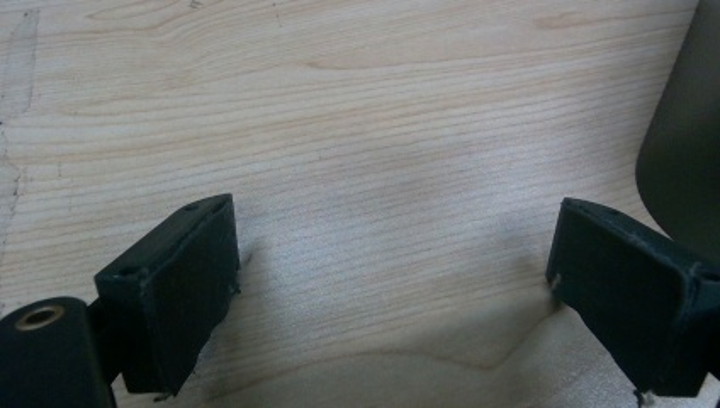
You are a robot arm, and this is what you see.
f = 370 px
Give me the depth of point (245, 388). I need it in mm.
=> 117
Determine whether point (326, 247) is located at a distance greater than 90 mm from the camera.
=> Yes.
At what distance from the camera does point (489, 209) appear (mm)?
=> 134
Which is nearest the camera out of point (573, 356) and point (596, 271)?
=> point (596, 271)
